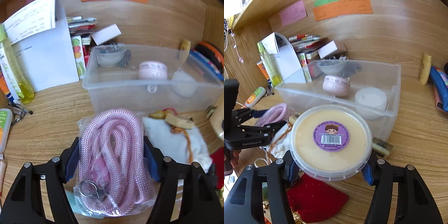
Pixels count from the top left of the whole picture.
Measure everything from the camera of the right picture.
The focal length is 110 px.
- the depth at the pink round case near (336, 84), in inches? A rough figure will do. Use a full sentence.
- The camera is separated from the pink round case near (336, 84) by 8 in.
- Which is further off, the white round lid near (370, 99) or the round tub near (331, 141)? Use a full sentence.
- Seen from the camera, of the white round lid near (370, 99) and the round tub near (331, 141) the further one is the white round lid.
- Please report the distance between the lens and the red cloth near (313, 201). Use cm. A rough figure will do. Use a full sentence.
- Looking through the camera, the red cloth near (313, 201) is about 10 cm away.
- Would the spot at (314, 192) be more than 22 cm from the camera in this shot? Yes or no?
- No.
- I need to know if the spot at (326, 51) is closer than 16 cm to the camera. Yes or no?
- No.
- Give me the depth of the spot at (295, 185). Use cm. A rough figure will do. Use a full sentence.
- The estimated depth of the spot at (295, 185) from the camera is 12 cm.
